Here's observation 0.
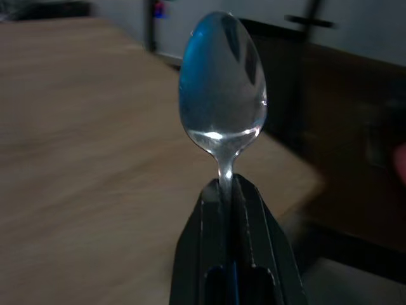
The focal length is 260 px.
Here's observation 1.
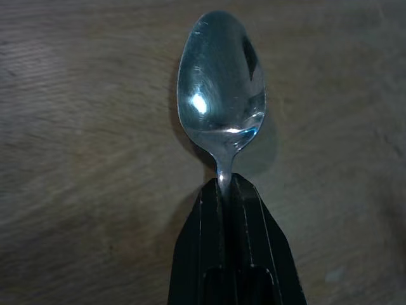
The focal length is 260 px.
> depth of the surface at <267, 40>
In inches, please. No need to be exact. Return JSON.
{"result_in": 5}
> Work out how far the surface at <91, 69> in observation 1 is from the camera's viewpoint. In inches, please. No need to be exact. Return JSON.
{"result_in": 4}
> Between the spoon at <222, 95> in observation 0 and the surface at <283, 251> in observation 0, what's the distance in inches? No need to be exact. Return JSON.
{"result_in": 3}
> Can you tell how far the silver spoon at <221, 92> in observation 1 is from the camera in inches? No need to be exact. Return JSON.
{"result_in": 4}
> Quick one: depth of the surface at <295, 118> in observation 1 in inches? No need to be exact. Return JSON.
{"result_in": 5}
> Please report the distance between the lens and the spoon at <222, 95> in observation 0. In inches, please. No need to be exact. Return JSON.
{"result_in": 5}
